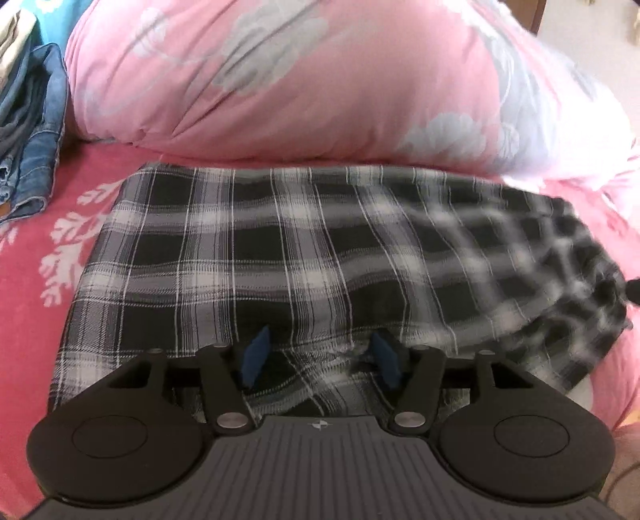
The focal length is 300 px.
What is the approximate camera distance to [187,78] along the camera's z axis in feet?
0.65

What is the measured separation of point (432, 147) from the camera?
0.946 ft

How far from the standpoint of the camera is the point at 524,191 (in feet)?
0.88

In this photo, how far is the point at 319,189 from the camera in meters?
0.23

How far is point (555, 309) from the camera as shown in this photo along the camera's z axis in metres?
0.18

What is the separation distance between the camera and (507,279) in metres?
0.20

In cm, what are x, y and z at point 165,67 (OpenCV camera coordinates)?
(-13.2, -16.3, 18.8)

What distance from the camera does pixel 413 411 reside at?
0.06 m

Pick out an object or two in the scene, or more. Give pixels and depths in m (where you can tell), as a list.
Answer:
- rolled quilt (280, 80): 0.212 m
- pink bed (28, 304)
- half-folded plaid shirt (256, 256): 0.182 m

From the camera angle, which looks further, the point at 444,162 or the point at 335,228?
the point at 444,162

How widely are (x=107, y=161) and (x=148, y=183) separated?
0.12 m

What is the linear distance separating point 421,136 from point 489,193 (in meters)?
0.09

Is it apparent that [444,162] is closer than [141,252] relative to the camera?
No

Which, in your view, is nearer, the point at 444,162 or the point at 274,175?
the point at 274,175

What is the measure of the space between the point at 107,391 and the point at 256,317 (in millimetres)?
96

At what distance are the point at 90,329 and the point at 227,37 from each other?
22.7cm

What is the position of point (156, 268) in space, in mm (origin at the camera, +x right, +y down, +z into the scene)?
(-99, 4, 160)

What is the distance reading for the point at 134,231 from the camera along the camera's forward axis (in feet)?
0.57
